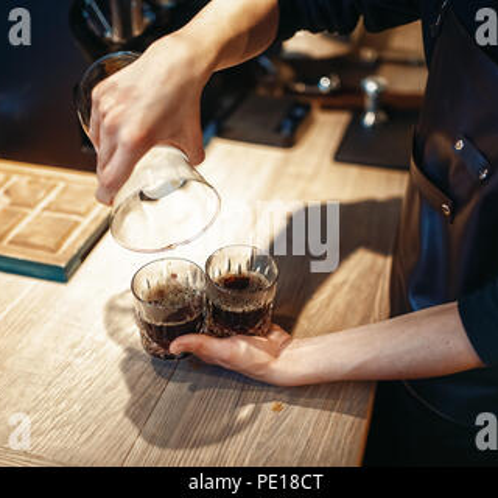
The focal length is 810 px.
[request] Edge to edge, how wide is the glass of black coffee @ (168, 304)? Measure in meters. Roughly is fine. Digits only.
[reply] 0.07
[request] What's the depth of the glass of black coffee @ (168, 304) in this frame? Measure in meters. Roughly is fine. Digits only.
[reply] 0.77
